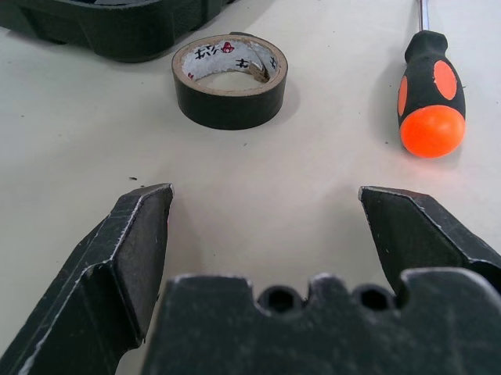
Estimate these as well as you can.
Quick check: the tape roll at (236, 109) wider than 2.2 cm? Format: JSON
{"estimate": true}
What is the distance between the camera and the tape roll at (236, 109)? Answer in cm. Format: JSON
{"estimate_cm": 12.5}
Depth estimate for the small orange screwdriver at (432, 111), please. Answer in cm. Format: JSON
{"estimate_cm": 11.7}
